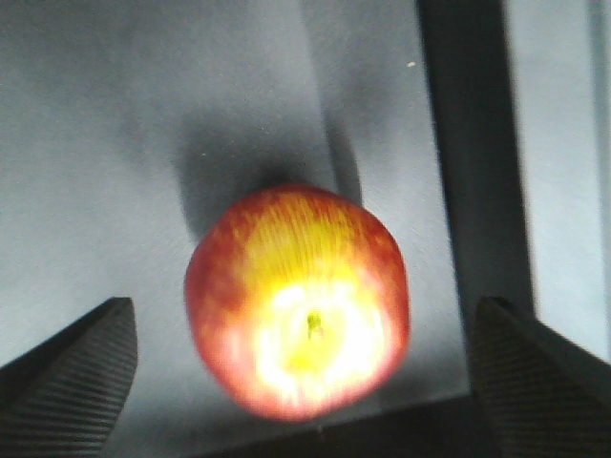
Q1. How wide is the apple where the fingers would close on it?
A: 0.070 metres
B: 0.144 metres
A1. A

